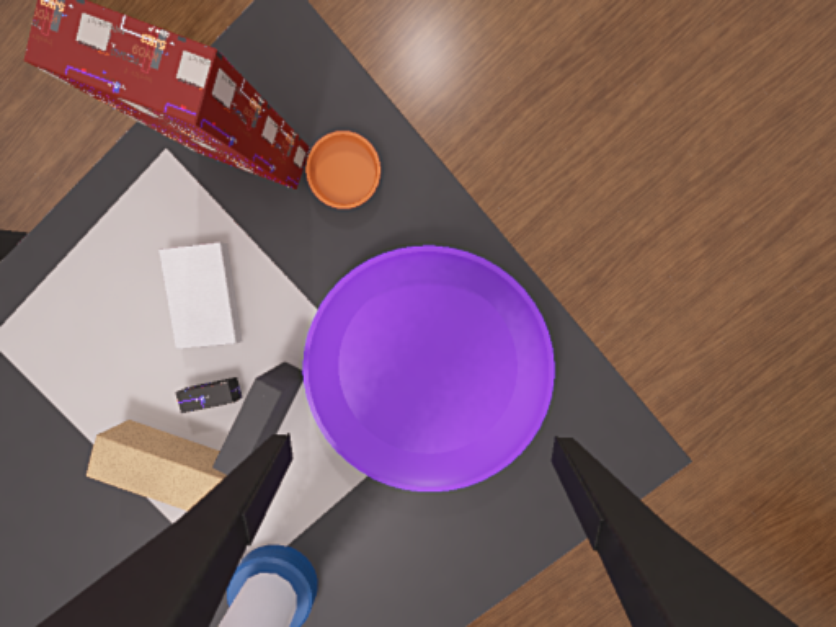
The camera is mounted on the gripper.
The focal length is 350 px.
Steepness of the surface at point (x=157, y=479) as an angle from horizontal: 0 deg
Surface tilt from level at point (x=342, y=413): 32 deg
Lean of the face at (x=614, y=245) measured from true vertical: 90 deg
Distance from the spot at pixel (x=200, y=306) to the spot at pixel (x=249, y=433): 133 mm
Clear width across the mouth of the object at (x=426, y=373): 223 mm
